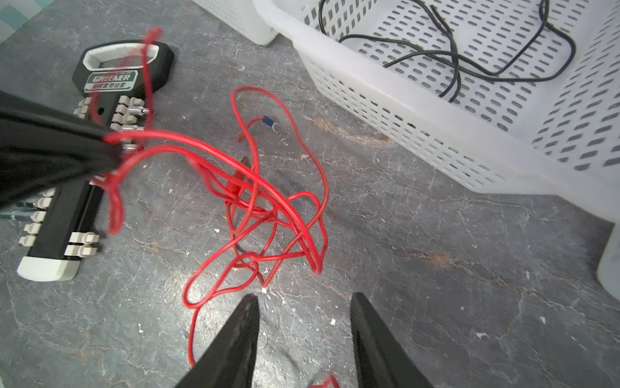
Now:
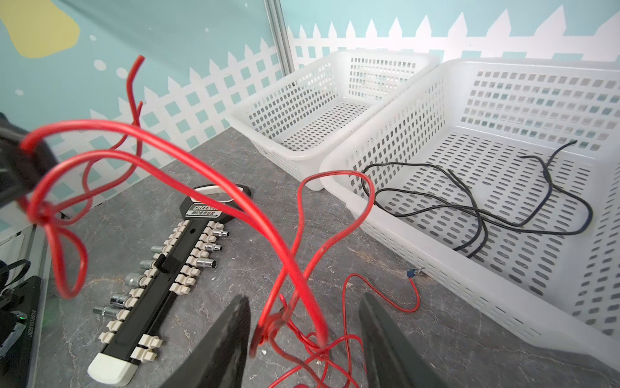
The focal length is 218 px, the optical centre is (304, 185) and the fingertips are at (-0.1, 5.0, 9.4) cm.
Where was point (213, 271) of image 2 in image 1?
[143, 157]
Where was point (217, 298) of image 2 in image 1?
[154, 186]
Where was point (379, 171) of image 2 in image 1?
[345, 6]
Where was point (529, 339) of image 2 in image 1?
[477, 187]
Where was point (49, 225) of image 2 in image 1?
out of view
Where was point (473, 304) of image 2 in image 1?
[433, 160]
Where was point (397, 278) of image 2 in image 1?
[357, 144]
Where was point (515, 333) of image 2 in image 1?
[464, 183]
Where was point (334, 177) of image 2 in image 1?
[278, 4]
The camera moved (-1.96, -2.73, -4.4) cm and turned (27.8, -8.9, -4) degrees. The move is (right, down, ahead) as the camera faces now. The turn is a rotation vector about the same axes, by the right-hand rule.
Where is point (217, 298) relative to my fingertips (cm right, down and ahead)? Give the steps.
In image 1: (154, 186)
Lens distortion: small
With the camera's turn undone = (154, 186) rotated by (-27.8, 8.9, 4) degrees = (183, 285)
Disparity in x = 183 − 217 = -34 px
Pixels from centre = 183 − 304 = -121 px
Depth = (focal length × move right − pixels from centre × move ahead) / disparity = (218 × (-1.96) − (-121) × (-4.4)) / (-34) = (-427.28 − 532.4) / (-34) = -959.68 / (-34) = 28.2 cm
Right of the camera ≈ -11.3 cm
Down from the camera ≈ 13.8 cm
From the fingertips = (right, down, depth) − fingertips = (-11.3, 13.8, 28.2) − (-0.1, 5.0, 9.4) = (-11.2, 8.8, 18.8) cm
Would the fingertips close on that exact spot? no
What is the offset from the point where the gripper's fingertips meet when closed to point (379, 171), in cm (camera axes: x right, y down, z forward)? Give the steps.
In image 1: (345, 6)
Lens distortion: small, but non-square pixels can throw off triangulation
Depth by eye ≈ 31.0 cm
Right of the camera ≈ 10.7 cm
Down from the camera ≈ -1.8 cm
From the fingertips = (right, down, depth) − fingertips = (10.7, -1.8, 31.0) − (-0.1, 5.0, 9.4) = (10.8, -6.8, 21.6) cm
Would the fingertips close on that exact spot? no
